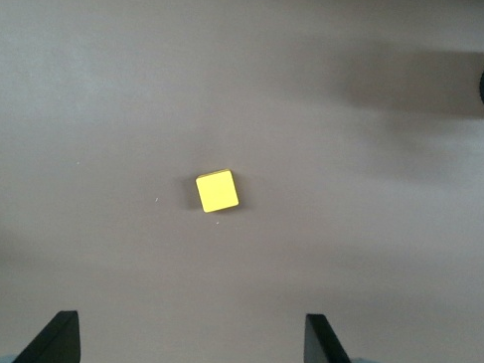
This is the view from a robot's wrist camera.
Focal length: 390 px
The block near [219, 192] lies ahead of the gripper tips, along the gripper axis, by 37 centimeters.
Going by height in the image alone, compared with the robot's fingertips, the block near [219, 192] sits higher.
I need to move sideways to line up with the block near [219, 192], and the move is 1 centimeter to the right.
